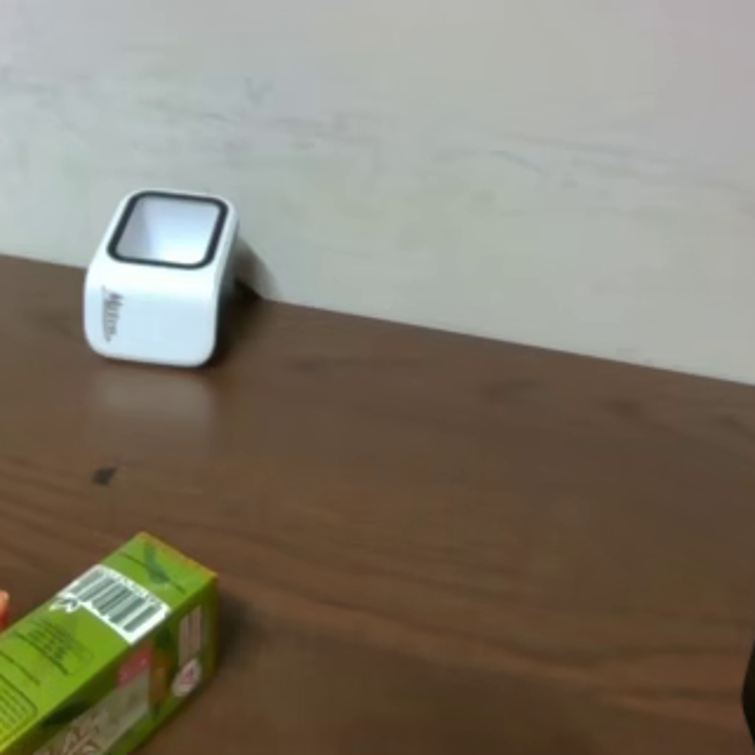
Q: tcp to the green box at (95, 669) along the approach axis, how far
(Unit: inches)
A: 3.9in
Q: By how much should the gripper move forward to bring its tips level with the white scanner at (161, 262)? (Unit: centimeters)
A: 41.2cm
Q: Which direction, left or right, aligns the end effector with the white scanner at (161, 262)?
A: left
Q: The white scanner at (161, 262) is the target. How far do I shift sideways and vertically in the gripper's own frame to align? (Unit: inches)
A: left by 4.8in and down by 1.5in
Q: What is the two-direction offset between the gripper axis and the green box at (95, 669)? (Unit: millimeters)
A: left by 73mm and down by 87mm
